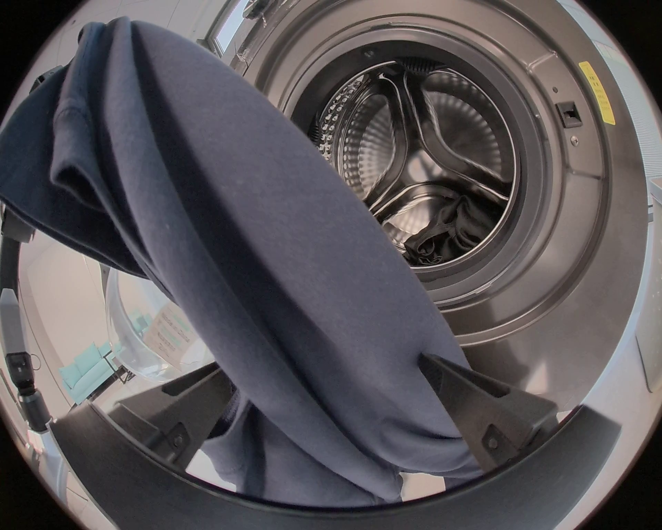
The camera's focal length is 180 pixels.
For this image, determine the depth of pixel (303, 110).
Options: 186 millimeters | 92 millimeters | 754 millimeters | 374 millimeters
186 millimeters
Is pixel (472, 134) in excess of 600 millimeters from the lens?
Options: No | Yes
No
How far does the camera sit from pixel (408, 150)?
Options: 246 millimeters | 353 millimeters
353 millimeters
Tell me if pixel (394, 226) is beyond 210 millimeters from the camera.
Options: No | Yes
Yes
What distance is pixel (460, 146) from the camera at?
Options: 295 millimeters | 425 millimeters
295 millimeters
what is distance of pixel (411, 228) to the camera
Options: 658 millimeters | 466 millimeters
466 millimeters
What depth would a depth sensor at the camera report for pixel (476, 266)?
Options: 337 millimeters | 172 millimeters | 661 millimeters
172 millimeters
